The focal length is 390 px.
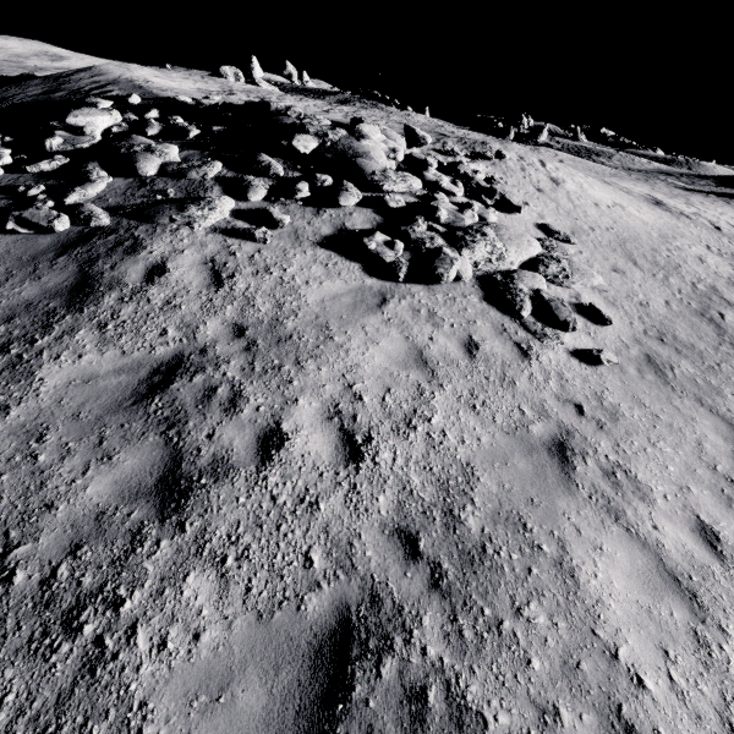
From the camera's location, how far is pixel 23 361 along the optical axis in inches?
207

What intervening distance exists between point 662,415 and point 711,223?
2173 centimetres

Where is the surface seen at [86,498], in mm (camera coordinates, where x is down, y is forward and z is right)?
(1392, 4060, -2976)

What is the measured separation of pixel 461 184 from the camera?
11.7m

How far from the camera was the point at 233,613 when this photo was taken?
11.6ft

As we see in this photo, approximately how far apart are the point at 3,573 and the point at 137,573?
1164 mm

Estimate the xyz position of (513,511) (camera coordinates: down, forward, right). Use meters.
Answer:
(1.79, 4.87, 1.80)

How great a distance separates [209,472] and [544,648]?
3.85 meters

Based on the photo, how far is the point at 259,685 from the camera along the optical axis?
317 cm

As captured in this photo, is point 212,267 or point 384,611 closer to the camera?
point 384,611

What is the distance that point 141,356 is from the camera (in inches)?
223

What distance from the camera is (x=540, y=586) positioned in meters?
4.18

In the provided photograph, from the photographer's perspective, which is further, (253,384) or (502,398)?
(502,398)

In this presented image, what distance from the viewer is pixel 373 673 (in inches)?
132

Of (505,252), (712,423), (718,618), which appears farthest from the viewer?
(505,252)

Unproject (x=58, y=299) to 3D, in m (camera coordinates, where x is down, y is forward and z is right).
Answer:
(-1.09, 6.18, -4.98)

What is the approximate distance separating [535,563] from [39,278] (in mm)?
8541

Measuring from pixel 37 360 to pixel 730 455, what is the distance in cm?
1070

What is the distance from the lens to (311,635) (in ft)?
11.5

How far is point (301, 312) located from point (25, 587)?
502cm

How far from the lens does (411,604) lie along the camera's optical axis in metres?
3.84

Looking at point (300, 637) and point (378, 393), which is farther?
point (378, 393)

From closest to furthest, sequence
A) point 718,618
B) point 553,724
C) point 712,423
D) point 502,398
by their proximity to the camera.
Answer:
point 553,724 → point 718,618 → point 502,398 → point 712,423
